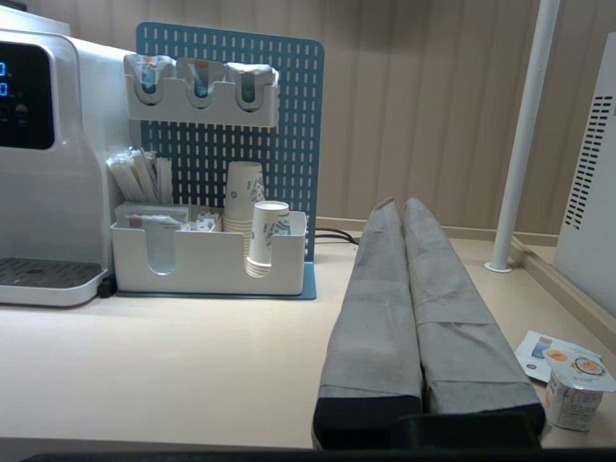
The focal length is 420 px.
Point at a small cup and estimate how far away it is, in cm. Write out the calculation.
Location: (271, 217)
Opposite edges: (265, 264), (275, 201)
Apparent size = sqrt((275 - 265)^2 + (264 - 201)^2) = 64 px
Actual size: about 9.8 cm
Depth = focal length * actual size / apparent size = 420 * 9.8 / 64 = 64.3 cm
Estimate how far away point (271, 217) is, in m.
0.63
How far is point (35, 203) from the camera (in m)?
0.62
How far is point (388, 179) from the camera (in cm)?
102.3
